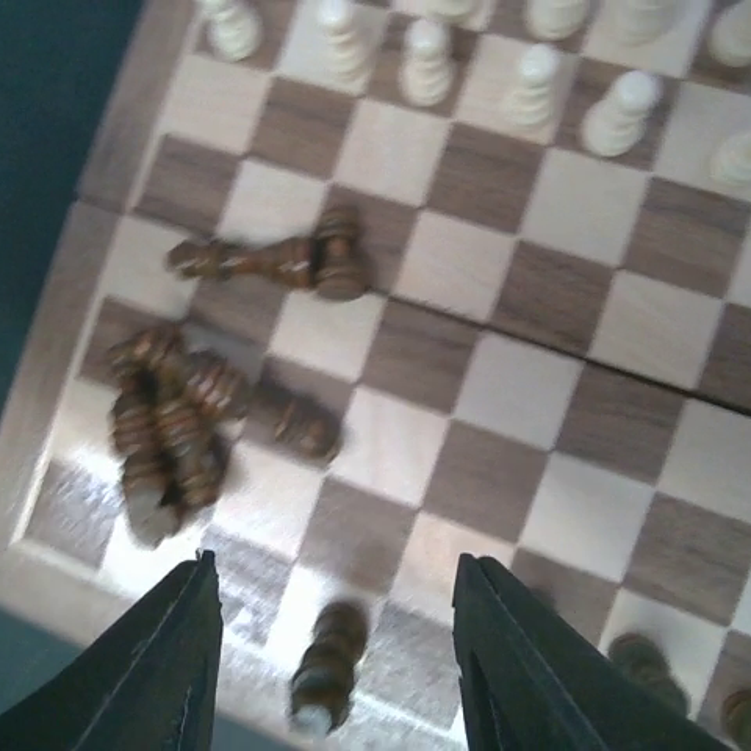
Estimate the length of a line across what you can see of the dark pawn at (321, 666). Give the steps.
Physical size ≈ 1.4 cm
Opposite edges: (301, 661), (354, 674)
Size in the image = sqrt((354 - 301)^2 + (674 - 661)^2) = 55 px
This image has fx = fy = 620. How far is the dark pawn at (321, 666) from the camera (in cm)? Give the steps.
Distance from the camera = focal length * physical size / size in the image = 620 * 1.4 / 55 = 15.8 cm
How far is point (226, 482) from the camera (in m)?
0.198
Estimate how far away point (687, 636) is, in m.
0.172
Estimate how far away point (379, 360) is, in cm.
19.1
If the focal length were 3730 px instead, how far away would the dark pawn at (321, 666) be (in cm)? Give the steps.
Distance from the camera = focal length * physical size / size in the image = 3730 * 1.4 / 55 = 94.9 cm
